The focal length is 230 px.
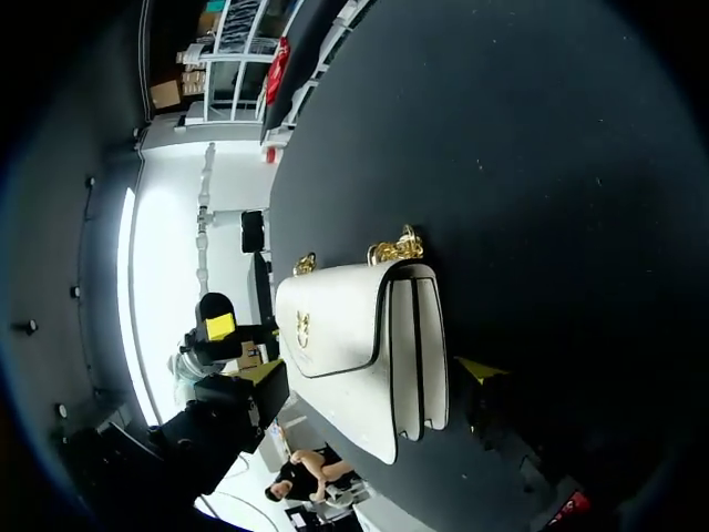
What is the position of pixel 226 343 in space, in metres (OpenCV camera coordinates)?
(-0.224, 0.107, 0.313)

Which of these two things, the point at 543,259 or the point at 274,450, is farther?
the point at 274,450

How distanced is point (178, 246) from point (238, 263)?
87.4 centimetres

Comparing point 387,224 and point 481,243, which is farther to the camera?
point 387,224

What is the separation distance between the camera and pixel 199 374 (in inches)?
13.15

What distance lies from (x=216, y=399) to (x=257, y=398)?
19mm

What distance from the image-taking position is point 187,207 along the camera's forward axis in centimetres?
231.9

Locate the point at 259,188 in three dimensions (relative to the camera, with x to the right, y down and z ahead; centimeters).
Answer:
(-154.2, -123.9, 293.5)

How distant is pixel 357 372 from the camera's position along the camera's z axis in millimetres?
137

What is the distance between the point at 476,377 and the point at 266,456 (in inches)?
137.06

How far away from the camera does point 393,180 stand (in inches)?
6.93

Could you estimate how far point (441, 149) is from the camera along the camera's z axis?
5.18 inches

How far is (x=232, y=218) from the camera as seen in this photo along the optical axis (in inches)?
73.76

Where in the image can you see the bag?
(355,334)

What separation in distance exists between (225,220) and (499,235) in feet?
7.465

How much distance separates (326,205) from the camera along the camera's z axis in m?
0.293

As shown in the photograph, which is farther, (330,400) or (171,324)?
(171,324)

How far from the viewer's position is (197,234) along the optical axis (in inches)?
67.39
